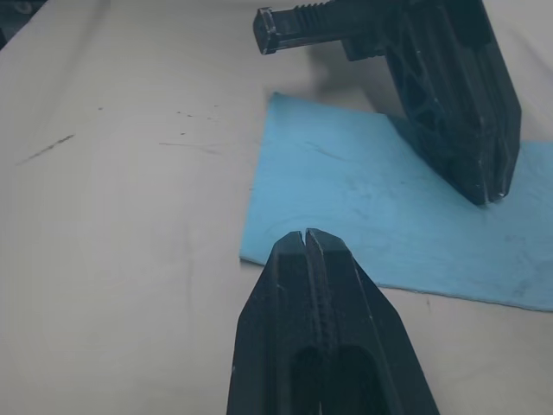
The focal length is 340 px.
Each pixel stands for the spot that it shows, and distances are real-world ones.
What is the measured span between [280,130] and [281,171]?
0.067 ft

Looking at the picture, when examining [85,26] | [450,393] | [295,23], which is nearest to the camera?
[450,393]

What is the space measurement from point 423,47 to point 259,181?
69 millimetres

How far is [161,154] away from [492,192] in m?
0.116

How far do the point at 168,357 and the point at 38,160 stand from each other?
3.50 inches

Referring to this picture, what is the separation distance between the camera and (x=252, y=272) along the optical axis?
0.334 ft

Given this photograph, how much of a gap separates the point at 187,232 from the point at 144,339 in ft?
0.110

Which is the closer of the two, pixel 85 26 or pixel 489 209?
pixel 489 209

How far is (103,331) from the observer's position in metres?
0.091

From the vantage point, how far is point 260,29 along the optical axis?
121 millimetres

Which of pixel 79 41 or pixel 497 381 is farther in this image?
pixel 79 41

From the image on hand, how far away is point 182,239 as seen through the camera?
10.7 centimetres

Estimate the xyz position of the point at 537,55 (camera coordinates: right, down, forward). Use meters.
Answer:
(0.134, -0.076, 0.171)

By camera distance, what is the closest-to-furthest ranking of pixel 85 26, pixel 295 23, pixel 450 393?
1. pixel 450 393
2. pixel 295 23
3. pixel 85 26

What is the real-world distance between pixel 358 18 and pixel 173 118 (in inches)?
3.16

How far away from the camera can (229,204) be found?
0.374 feet

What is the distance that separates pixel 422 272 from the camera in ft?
0.335

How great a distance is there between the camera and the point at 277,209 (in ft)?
0.372

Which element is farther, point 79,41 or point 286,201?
point 79,41

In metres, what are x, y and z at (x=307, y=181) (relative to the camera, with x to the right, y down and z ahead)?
(0.011, -0.008, 0.120)

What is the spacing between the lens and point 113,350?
0.089m

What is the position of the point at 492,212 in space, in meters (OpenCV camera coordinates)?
(0.074, 0.002, 0.115)

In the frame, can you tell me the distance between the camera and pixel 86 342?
0.089 m
